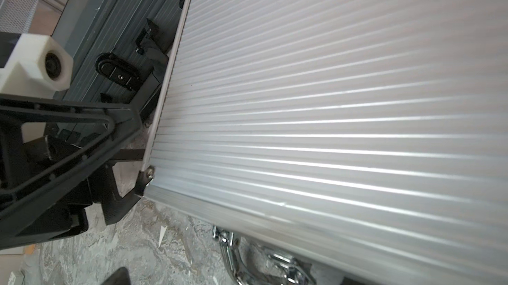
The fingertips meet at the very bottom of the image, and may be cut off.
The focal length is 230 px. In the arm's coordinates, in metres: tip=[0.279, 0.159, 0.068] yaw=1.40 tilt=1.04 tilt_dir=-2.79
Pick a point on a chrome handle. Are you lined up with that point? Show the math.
Chrome handle: pixel (237, 275)
Spot straight below the gripper: (302, 272)
Offset right in the picture ≈ -0.049 m
Offset up in the picture ≈ -0.003 m
Picture right, in the arm's axes = (cos(yaw), sin(yaw)) = (cos(1.40), sin(1.40)) = (0.170, 0.985)
Picture up, in the arm's axes = (-sin(yaw), cos(yaw)) = (-0.985, 0.170)
Move = offset right × picture right + offset up × picture up = -0.049 × (0.170, 0.985) + (-0.003) × (-0.985, 0.170) = (-0.005, -0.049) m
Target = tip + move = (0.279, 0.159) + (-0.005, -0.049) = (0.274, 0.110) m
Distance to move = √((-0.005)² + (-0.049)²) = 0.049 m
Lined up (within 0.02 m)? 0.049 ≥ 0.02, so no
